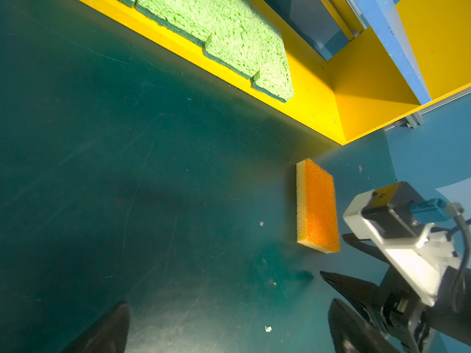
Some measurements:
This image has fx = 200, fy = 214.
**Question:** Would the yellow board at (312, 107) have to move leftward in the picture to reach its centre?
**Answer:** yes

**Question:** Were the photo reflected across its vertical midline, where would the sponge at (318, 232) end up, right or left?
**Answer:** left

